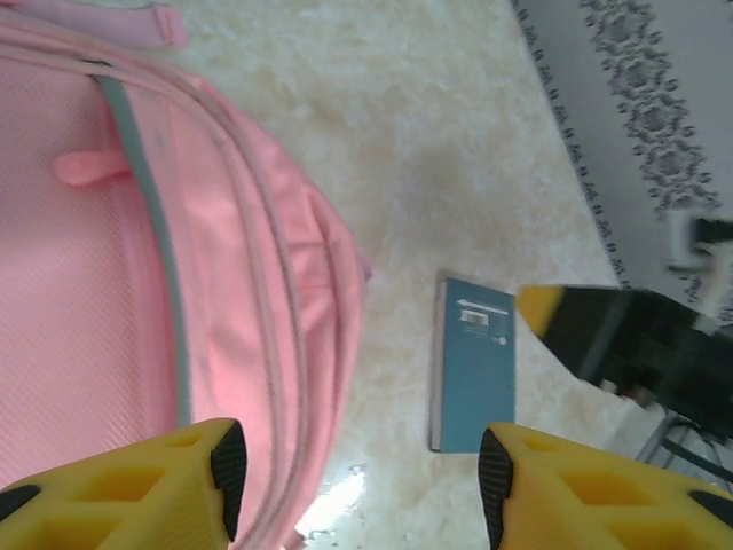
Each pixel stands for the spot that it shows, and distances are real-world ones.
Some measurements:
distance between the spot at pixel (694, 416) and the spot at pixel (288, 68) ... 358 millimeters
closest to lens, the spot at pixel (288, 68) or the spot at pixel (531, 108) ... The spot at pixel (288, 68)
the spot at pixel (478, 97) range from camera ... 491 millimeters
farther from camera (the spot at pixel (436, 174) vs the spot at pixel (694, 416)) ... The spot at pixel (436, 174)
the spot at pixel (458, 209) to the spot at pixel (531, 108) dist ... 207 millimeters
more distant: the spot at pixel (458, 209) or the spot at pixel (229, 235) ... The spot at pixel (458, 209)
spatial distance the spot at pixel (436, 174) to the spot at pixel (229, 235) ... 260 millimeters
